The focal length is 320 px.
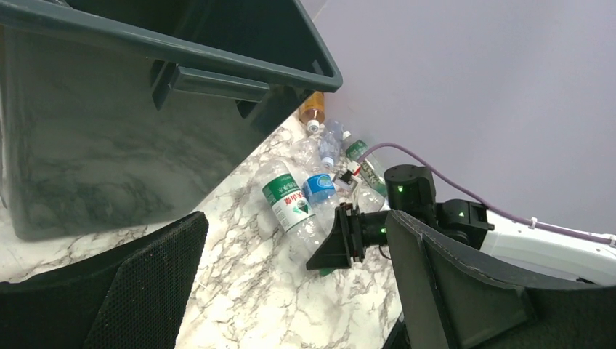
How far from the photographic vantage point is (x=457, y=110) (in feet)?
2.54

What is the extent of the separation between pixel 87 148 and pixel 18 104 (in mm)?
62

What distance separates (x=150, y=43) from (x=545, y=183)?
832mm

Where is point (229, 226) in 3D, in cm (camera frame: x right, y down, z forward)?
(-14.4, 8.4, 55.3)

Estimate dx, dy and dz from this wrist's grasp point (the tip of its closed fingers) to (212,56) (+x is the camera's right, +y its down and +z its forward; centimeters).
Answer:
(-5.8, -9.9, 5.9)

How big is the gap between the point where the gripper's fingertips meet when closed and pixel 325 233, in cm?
42.0

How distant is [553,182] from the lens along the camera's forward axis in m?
0.71

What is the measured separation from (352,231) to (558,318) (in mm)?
473

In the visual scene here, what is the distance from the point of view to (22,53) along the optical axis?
0.549 feet

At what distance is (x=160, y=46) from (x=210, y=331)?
0.39 meters

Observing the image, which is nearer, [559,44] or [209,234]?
[209,234]

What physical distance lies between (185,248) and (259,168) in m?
0.56

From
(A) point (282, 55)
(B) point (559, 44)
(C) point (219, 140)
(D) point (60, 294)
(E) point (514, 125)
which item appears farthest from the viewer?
(E) point (514, 125)

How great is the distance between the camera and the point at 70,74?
0.19m

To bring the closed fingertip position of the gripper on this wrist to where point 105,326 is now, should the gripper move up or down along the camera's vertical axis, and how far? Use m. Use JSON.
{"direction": "down", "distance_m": 0.017}

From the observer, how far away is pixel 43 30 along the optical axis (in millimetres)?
153

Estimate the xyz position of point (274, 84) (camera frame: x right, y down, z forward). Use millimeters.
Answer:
(-32, -81, 272)

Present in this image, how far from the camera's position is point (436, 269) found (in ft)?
0.31

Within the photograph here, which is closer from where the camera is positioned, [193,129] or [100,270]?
[100,270]

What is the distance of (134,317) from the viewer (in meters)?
0.09

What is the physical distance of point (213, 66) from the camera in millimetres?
216

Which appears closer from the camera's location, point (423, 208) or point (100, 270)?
point (100, 270)

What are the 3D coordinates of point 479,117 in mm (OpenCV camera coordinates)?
(406, -147, 751)

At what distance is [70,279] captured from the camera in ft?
0.23

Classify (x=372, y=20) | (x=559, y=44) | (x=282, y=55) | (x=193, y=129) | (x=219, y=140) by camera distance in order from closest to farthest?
1. (x=193, y=129)
2. (x=219, y=140)
3. (x=282, y=55)
4. (x=559, y=44)
5. (x=372, y=20)

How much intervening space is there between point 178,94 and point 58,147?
0.10 m

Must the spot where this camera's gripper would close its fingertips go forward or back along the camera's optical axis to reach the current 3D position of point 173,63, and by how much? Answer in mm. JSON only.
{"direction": "forward", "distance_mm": 53}
